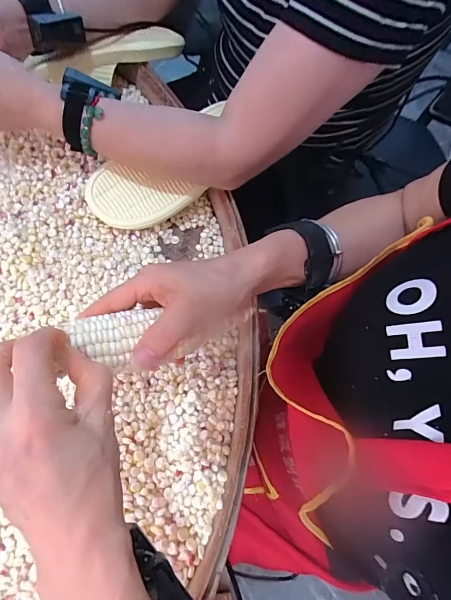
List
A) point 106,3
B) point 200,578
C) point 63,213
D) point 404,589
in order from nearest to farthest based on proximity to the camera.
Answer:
point 404,589
point 200,578
point 63,213
point 106,3

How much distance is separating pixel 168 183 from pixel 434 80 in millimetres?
860

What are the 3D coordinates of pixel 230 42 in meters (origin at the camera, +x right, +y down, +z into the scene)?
(-0.002, -0.352, 0.509)

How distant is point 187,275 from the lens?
24.1 centimetres

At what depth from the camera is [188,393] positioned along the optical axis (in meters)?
0.379

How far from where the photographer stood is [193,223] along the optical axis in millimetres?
497

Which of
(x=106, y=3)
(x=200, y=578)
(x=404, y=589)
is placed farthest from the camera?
(x=106, y=3)

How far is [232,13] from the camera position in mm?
478

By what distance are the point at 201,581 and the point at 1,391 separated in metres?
0.254

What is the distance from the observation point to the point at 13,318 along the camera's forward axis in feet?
1.229

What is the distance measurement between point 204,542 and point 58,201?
428 millimetres

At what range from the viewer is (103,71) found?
50.0cm

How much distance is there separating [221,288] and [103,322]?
84 mm

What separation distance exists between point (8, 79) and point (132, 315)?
0.301m

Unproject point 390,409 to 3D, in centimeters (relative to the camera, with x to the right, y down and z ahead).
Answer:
(8.5, 6.1, 20.3)

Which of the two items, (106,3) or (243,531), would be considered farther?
(106,3)

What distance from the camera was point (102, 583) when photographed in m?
0.142

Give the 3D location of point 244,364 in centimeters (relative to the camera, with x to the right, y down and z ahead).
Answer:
(1.5, 7.5, 39.3)

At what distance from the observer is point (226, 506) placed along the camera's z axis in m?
0.323

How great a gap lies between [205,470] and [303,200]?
550 millimetres

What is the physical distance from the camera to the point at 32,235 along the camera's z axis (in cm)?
40.5

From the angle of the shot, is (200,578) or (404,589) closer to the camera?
(404,589)

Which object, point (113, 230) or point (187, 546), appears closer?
point (187, 546)
